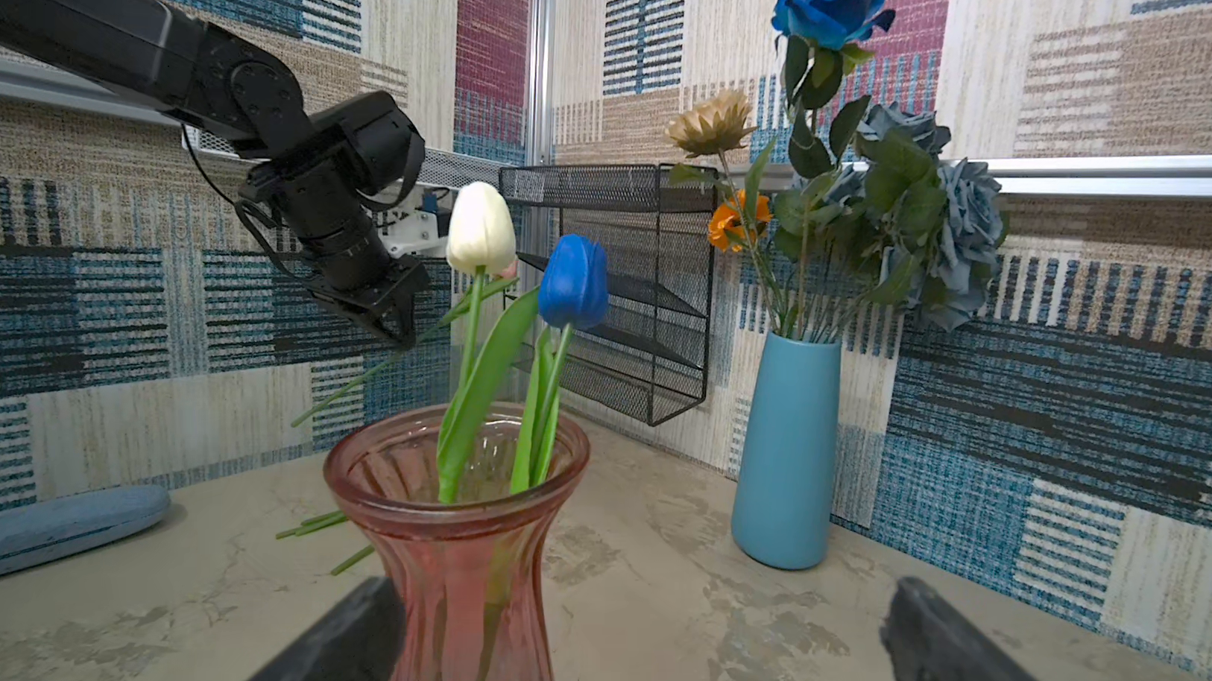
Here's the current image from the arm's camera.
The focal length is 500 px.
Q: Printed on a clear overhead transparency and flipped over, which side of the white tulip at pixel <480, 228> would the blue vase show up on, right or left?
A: Left
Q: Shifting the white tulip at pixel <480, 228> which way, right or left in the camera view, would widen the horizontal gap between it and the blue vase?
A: Left
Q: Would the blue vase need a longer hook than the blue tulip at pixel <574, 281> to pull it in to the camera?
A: Yes
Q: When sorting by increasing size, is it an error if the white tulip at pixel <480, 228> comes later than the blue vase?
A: Yes
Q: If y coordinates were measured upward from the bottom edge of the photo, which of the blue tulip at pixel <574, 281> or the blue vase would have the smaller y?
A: The blue vase
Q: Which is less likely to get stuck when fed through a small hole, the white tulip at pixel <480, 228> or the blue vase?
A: The white tulip
